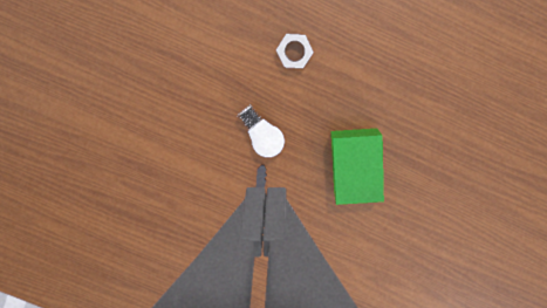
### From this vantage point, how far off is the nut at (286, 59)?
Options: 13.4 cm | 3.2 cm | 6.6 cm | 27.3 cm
27.3 cm

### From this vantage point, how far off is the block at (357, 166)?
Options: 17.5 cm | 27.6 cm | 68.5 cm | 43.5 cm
27.6 cm

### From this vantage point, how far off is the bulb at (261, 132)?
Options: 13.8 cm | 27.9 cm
27.9 cm

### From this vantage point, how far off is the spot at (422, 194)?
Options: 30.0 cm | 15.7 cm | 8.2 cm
30.0 cm

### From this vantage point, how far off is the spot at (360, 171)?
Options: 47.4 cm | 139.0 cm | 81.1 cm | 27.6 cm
27.6 cm

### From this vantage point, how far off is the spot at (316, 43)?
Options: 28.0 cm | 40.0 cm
28.0 cm

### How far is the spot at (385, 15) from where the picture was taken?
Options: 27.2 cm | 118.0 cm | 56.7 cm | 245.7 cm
27.2 cm

